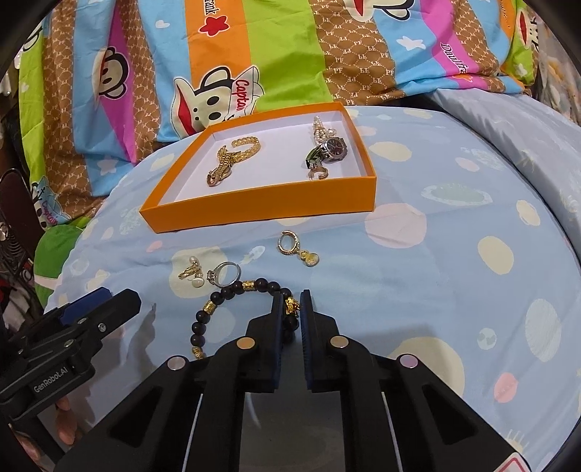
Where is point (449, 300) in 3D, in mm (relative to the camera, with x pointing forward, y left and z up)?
(105, -92, -33)

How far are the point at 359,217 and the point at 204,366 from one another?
138 mm

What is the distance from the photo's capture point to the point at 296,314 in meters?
0.12

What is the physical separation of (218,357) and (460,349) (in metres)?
0.12

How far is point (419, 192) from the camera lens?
16.5 centimetres

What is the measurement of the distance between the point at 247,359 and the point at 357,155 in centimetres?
19.7

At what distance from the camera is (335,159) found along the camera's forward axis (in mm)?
218

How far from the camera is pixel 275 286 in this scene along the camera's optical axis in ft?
0.44

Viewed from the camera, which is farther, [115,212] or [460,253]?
[115,212]

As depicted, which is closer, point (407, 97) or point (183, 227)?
point (183, 227)

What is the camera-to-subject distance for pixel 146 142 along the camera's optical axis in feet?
1.39

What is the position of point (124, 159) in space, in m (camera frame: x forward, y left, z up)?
(0.463, 0.468, 0.237)

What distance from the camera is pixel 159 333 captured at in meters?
0.13

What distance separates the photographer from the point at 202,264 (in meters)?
0.16

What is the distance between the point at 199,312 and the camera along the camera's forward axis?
5.13 inches

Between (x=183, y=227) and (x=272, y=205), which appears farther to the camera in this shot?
(x=183, y=227)

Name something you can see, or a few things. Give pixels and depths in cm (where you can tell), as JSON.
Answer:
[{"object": "silver ring", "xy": [225, 273]}, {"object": "orange box", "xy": [254, 203], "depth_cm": 16.5}, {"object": "watch", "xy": [332, 149], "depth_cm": 21.0}, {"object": "gold bracelet", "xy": [232, 160]}, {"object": "gold earring", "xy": [296, 248], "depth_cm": 14.9}, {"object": "pearl string", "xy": [319, 127]}]

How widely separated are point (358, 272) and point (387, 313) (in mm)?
31
